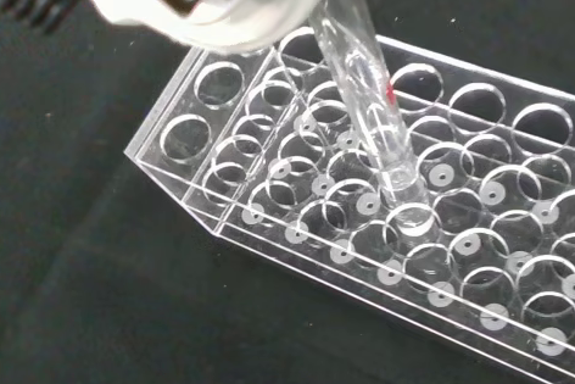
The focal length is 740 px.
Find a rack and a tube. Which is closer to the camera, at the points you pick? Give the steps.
Rack: at (485, 272), depth ≈ 30.4 cm
Tube: at (373, 112), depth ≈ 23.4 cm
Comparison: 23.4 < 30.4
Answer: tube
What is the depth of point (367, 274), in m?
0.315
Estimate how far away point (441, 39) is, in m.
0.353
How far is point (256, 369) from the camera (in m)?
0.312
